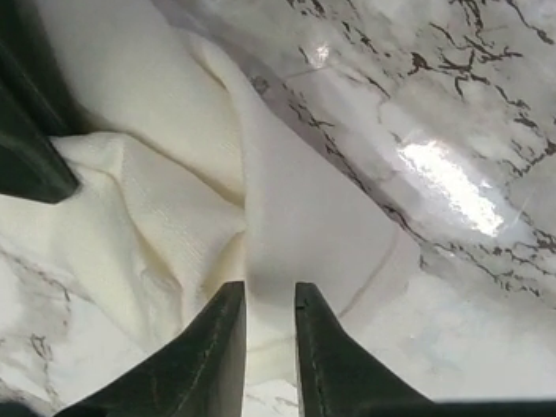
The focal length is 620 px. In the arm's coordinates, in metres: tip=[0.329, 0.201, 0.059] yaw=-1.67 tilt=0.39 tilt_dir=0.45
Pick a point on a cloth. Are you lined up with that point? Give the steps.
Cloth: pixel (204, 195)
Going straight down, the gripper lands at: (280, 268)
Gap right in the picture ≈ -0.022 m
Gap up in the picture ≈ 0.014 m
Picture right, in the arm's axes = (cos(yaw), sin(yaw)) = (cos(-1.67), sin(-1.67)) = (-0.099, -0.995)
Picture up, in the arm's axes = (-sin(yaw), cos(yaw)) = (0.995, -0.099)
Move = gap right · picture right + gap up · picture up = -0.022 · (-0.099, -0.995) + 0.014 · (0.995, -0.099) = (0.016, 0.021) m
Goal = tip + move = (0.329, 0.201) + (0.016, 0.021) = (0.345, 0.222) m
Length of the move = √(0.016² + 0.021²) = 0.026 m
Lined up (within 0.02 m)? 0.026 ≥ 0.02, so no
